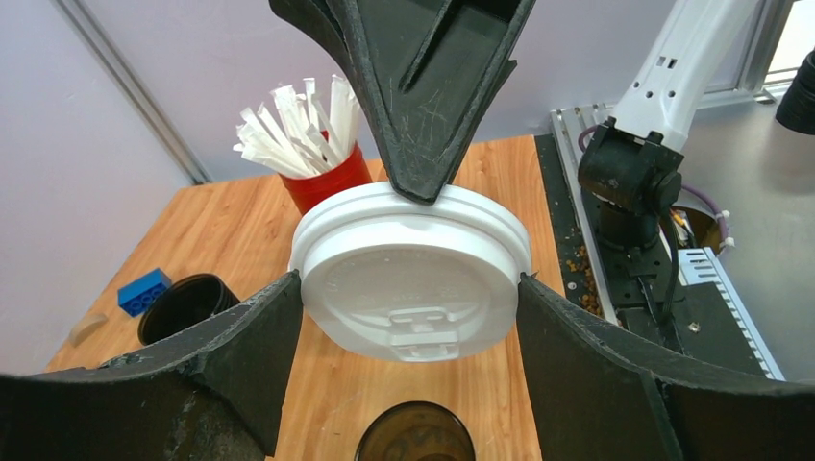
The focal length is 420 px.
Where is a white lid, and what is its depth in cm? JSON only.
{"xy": [411, 268], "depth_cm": 12.9}
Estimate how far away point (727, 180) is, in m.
0.53
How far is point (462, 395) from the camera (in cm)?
41.2
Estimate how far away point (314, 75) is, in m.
0.71
